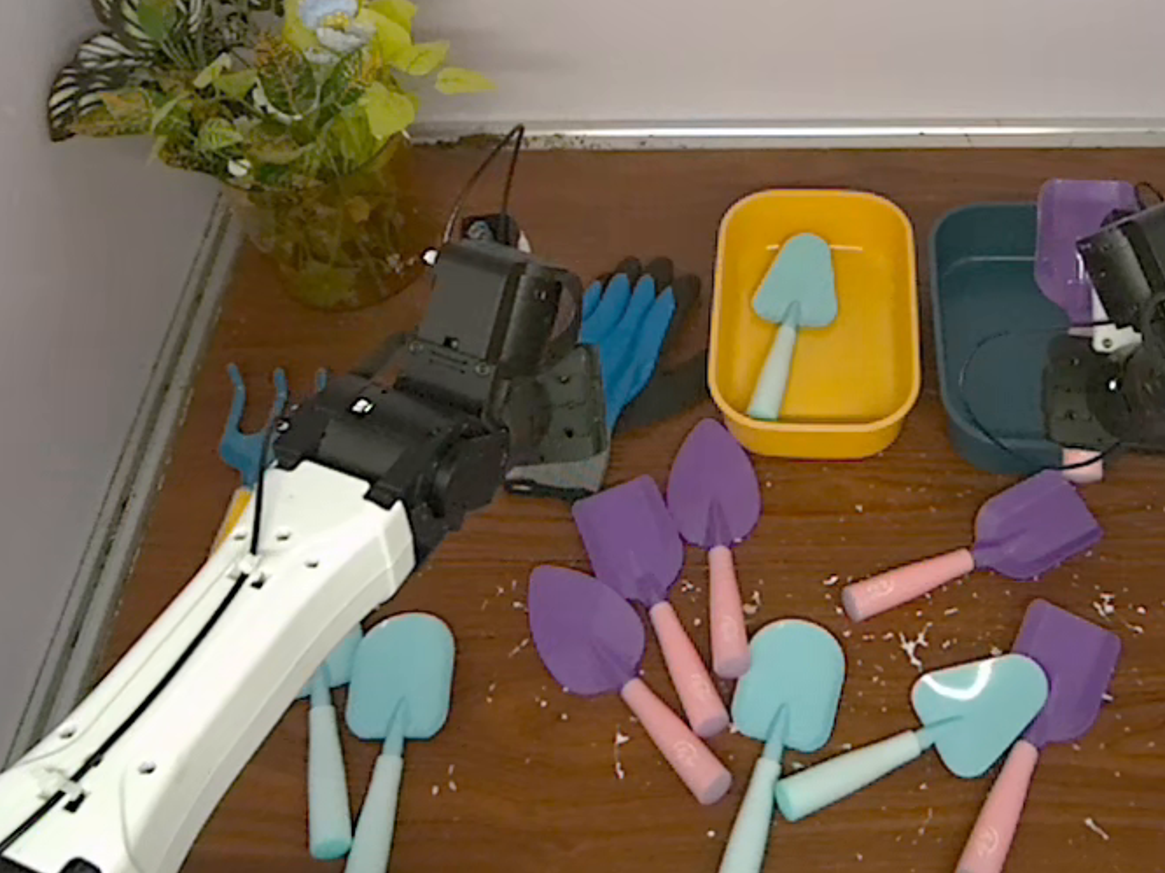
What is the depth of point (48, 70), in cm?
96.1
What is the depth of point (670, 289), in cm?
109.0
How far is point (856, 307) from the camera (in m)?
1.09
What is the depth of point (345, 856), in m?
0.81
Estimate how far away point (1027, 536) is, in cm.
95.8
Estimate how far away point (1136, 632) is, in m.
0.91
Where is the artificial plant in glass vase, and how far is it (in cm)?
(289, 84), 99.6 cm
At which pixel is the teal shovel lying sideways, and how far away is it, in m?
(968, 712), 0.875 m
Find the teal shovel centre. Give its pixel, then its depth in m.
(788, 684), 0.884 m
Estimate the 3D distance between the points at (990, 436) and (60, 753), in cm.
65.4
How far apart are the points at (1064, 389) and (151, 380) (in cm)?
81.5
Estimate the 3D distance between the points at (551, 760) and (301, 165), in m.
0.52
